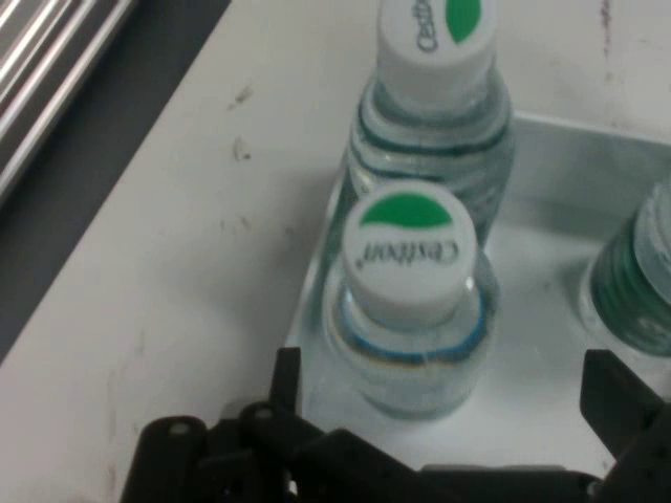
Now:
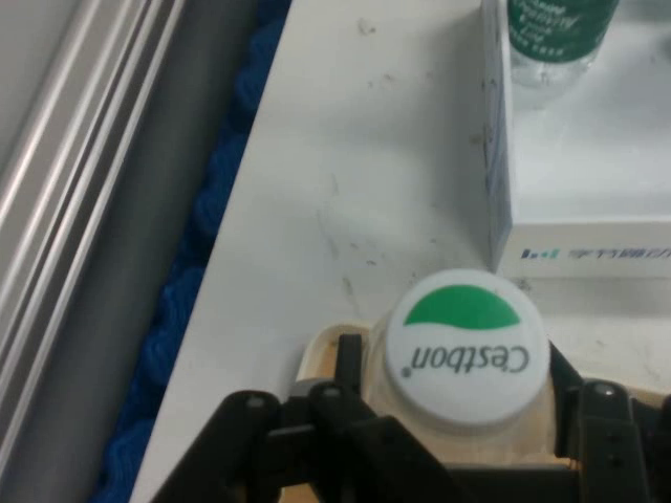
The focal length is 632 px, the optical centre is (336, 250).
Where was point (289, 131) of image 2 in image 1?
[117, 259]
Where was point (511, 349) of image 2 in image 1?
moved
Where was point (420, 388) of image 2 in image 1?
moved
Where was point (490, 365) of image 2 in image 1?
moved
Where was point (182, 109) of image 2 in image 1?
[98, 144]
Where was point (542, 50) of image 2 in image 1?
hidden
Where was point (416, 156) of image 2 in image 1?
[242, 333]
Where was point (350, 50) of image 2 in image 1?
[216, 176]
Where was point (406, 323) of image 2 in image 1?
moved
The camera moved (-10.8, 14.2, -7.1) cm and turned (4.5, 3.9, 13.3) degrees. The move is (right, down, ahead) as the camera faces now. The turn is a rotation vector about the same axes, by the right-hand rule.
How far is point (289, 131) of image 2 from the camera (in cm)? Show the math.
Match in image 1: (117, 259)
Lens distortion: small
With the camera's turn undone = (117, 259) rotated by (-4.5, -3.9, -13.3) degrees = (80, 366)
Disparity in y = 366 − 131 = 235 px
Pixels from centre = 366 − 250 = 116 px
Depth = (focal length × move down − pixels from centre × move ahead) / disparity = (632 × 14.2 − 116 × (-7.1)) / 235 = (8974.4 − (-823.6)) / 235 = 9798 / 235 = 41.7 cm
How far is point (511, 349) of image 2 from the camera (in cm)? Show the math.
Match in image 1: it moved, so can't triangulate
Depth by eye ≈ 14.6 cm
